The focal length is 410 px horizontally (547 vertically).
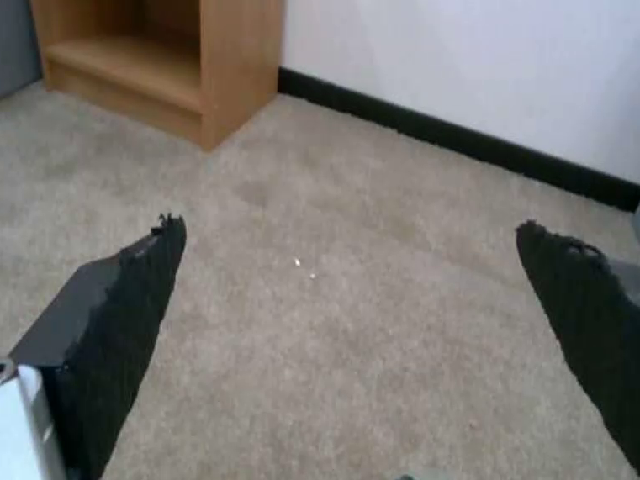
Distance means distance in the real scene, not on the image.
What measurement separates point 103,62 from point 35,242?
1.261 feet

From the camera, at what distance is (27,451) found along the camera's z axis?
0.062 m

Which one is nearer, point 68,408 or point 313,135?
point 68,408

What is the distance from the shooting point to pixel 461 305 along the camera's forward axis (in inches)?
23.21

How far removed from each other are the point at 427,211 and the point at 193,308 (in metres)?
0.438

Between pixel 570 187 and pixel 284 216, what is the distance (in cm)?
63.1

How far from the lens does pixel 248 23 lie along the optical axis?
81.5 centimetres

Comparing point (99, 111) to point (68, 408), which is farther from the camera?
point (99, 111)

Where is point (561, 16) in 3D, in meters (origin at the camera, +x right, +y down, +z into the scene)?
(0.465, -0.324, 0.778)

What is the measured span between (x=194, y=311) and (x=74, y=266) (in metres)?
0.170

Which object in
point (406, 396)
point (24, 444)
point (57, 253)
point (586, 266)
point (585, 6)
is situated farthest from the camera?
point (585, 6)

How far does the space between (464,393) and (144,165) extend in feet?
1.912

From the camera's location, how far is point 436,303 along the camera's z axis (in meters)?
0.585

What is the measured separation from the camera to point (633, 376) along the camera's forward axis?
3.17 inches

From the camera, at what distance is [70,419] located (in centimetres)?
7.5

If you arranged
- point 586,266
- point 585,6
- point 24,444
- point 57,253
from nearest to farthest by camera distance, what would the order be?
point 24,444 < point 586,266 < point 57,253 < point 585,6

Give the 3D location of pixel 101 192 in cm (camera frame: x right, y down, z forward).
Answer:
(-34.5, -5.6, 64.3)

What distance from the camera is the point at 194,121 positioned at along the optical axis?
2.535ft

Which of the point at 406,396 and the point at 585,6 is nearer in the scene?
the point at 406,396

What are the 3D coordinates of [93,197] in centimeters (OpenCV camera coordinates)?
(-35.2, -4.9, 63.4)

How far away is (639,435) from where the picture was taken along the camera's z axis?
0.080m

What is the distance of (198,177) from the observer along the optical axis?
0.713 m

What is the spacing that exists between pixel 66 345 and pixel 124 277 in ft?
0.066
